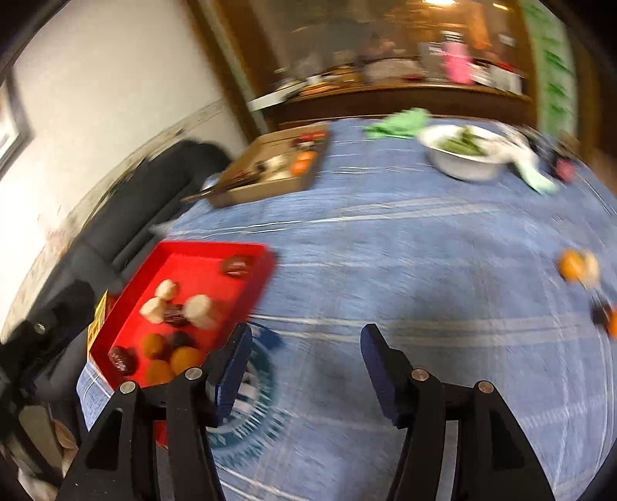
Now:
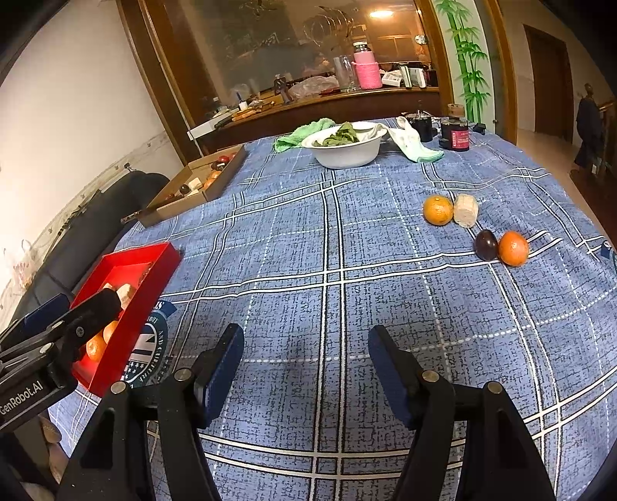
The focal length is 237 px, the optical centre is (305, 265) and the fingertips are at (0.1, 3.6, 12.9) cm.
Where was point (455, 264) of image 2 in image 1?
[584, 335]
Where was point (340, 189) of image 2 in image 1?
[478, 212]
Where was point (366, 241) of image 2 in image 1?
[516, 292]
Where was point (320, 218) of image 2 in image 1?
[464, 248]
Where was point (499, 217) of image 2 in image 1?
[609, 284]
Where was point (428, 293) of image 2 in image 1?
[566, 365]
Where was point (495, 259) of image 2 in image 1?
[604, 331]
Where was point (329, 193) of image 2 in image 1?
[467, 214]
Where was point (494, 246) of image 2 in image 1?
[609, 320]
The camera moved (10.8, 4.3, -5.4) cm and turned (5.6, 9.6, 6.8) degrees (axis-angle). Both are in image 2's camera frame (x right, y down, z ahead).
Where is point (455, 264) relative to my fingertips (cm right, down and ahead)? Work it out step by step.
In image 1: (584, 335)
Lens distortion: too large to triangulate
Depth by eye ≈ 18.1 cm
Right of the camera ≈ 13.4 cm
Down from the camera ≈ -0.1 cm
From the fingertips = (right, down, depth) - fingertips = (13.4, -0.1, 18.1) - (0.1, 3.6, 12.9) = (13.3, -3.7, 5.2) cm
Between the fingers? no
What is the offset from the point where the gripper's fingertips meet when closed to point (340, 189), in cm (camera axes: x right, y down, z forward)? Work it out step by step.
In image 1: (478, 212)
Lens distortion: too large to triangulate
Depth by eye ≈ 30.9 cm
Right of the camera ≈ 4.9 cm
Down from the camera ≈ -10.4 cm
From the fingertips = (right, down, depth) - fingertips = (4.9, -10.4, 30.9) - (0.1, 3.6, 12.9) = (4.8, -14.0, 18.0) cm
Between the fingers? no
